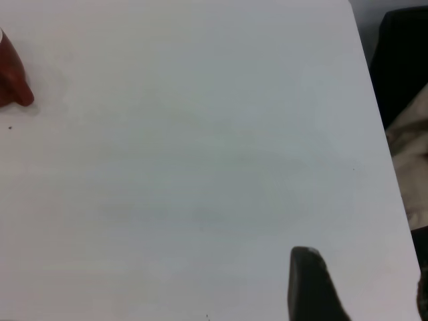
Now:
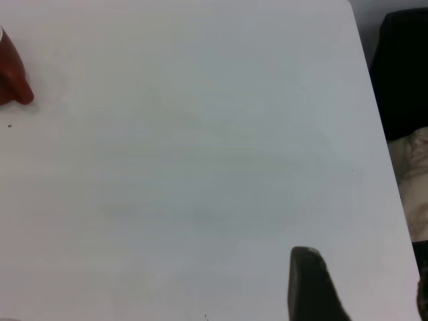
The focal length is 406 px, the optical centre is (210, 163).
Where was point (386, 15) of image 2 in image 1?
[386, 13]
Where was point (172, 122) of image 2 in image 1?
[172, 123]
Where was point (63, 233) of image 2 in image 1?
[64, 235]
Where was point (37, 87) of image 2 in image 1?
[37, 89]
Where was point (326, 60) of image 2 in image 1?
[326, 60]
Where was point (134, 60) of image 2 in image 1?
[134, 61]
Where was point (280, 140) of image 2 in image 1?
[280, 140]
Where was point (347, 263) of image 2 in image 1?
[348, 263]
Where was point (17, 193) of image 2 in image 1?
[18, 195]
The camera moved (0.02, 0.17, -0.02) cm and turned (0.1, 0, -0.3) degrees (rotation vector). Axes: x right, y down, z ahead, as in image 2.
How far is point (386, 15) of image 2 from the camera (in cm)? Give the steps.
In image 1: (386, 13)
Lens distortion: small
Corrected for the turn = (386, 13) rotated by (-0.1, 0, 0.3) degrees = (387, 15)
Shift in x = 387 - 386 = 1 px, too small to triangulate
Depth by eye ≈ 82.5 cm
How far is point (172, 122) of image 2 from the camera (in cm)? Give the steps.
In image 1: (172, 123)
Lens distortion: small
Corrected for the turn = (172, 123) rotated by (-0.1, 0, 0.3) degrees = (172, 124)
Shift in y = 124 - 122 = 2 px, too small to triangulate
Depth by eye ≈ 55.8 cm
